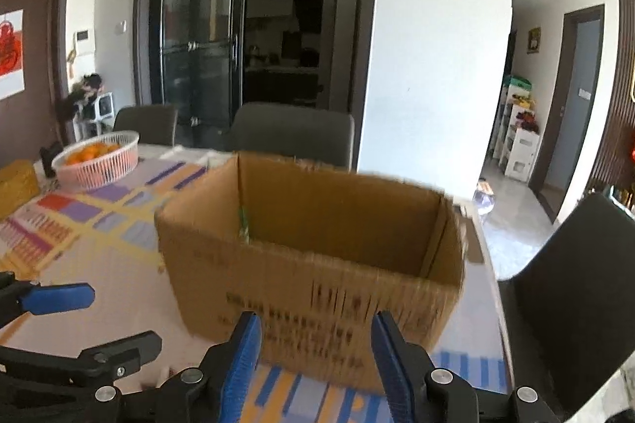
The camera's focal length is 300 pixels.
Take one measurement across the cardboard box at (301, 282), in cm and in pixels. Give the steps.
Real span ≈ 20.3 cm
Edge pixels: (284, 367), (326, 167)
Span in the image = √((326 - 284)² + (367 - 167)²) = 204 px
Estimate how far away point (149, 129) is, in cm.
86.5
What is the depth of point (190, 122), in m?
1.816
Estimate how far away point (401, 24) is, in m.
1.033
